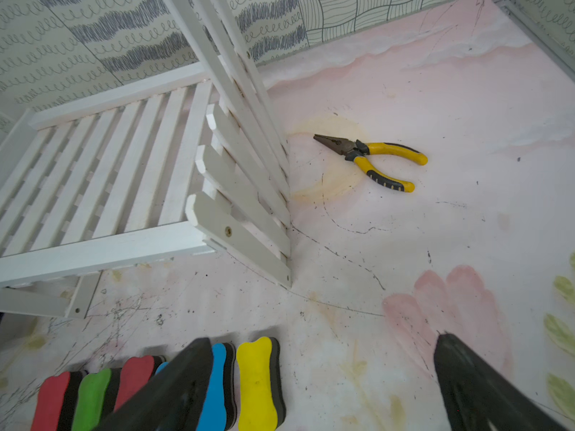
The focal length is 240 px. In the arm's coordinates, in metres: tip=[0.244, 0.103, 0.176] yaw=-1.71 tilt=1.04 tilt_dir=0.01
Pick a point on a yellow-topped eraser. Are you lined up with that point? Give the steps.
Yellow-topped eraser: at (263, 409)
Where the gripper would land if lowered vertically: (361, 362)
Offset right in the image: about -0.085 m
Offset up in the image: about -0.034 m
Image right, in the arm's axes = (cos(yaw), sin(yaw)) = (cos(-1.71), sin(-1.71)) = (-0.139, -0.990)
Image up, in the arm's axes = (-sin(yaw), cos(yaw)) = (0.990, -0.139)
Move = offset right * image right + offset up * image up = -0.085 * (-0.139, -0.990) + (-0.034) * (0.990, -0.139) = (-0.022, 0.089) m
Target = tip + move = (0.244, 0.103) + (-0.022, 0.089) = (0.222, 0.192) m
Distance to move = sqrt((-0.022)^2 + 0.089^2) = 0.092 m
Lined up (within 0.02 m)? 0.092 >= 0.02, so no
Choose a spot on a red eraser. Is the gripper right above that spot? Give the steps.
Red eraser: at (138, 370)
Where the gripper would land if lowered vertically: (361, 362)
Offset right in the image: about -0.232 m
Offset up in the image: about -0.009 m
Image right, in the arm's axes = (cos(yaw), sin(yaw)) = (cos(-1.71), sin(-1.71)) = (-0.139, -0.990)
Image up, in the arm's axes = (-sin(yaw), cos(yaw)) = (0.990, -0.139)
Move = offset right * image right + offset up * image up = -0.232 * (-0.139, -0.990) + (-0.009) * (0.990, -0.139) = (0.023, 0.231) m
Target = tip + move = (0.244, 0.103) + (0.023, 0.231) = (0.267, 0.334) m
Distance to move = sqrt(0.023^2 + 0.231^2) = 0.232 m
Lined up (within 0.02 m)? 0.232 >= 0.02, so no
